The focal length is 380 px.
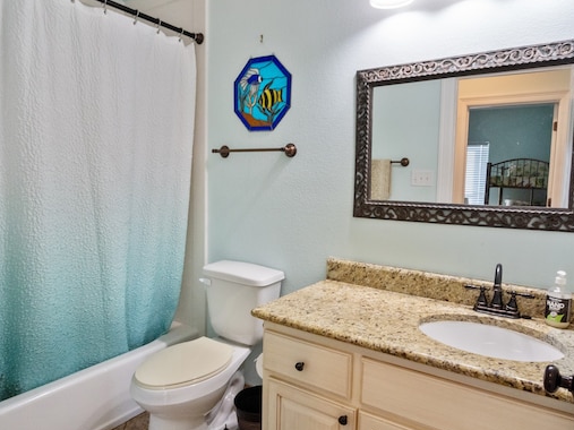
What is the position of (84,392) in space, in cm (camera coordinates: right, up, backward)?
(-92, -81, -178)

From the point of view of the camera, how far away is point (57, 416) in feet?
5.55

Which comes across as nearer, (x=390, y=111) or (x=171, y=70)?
(x=390, y=111)

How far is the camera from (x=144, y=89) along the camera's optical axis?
78.9 inches

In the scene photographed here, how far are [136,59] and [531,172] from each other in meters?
1.84

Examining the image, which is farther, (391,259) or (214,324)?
(214,324)

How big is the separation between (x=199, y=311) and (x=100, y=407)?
0.69 m

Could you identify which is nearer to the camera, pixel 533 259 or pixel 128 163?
pixel 533 259

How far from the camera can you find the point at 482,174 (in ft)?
4.59

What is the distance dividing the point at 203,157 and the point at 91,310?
0.99 metres

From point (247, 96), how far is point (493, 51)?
1.18m

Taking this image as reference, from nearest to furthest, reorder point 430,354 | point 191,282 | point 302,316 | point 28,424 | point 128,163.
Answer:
point 430,354 → point 302,316 → point 28,424 → point 128,163 → point 191,282

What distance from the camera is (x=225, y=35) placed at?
83.3 inches

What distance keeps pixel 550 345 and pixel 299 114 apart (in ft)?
4.46

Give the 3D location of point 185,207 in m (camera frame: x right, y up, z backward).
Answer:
(-0.58, 0.04, -2.22)

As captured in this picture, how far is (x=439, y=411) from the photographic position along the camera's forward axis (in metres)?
1.02

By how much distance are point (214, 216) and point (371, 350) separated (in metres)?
1.37

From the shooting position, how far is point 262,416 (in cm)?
151

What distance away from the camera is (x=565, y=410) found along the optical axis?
874mm

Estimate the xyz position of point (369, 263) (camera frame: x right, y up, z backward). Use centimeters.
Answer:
(37, -21, -170)

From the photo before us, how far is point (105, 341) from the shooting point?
192 cm

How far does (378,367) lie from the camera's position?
44.2 inches

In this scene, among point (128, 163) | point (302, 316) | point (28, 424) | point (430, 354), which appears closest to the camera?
point (430, 354)
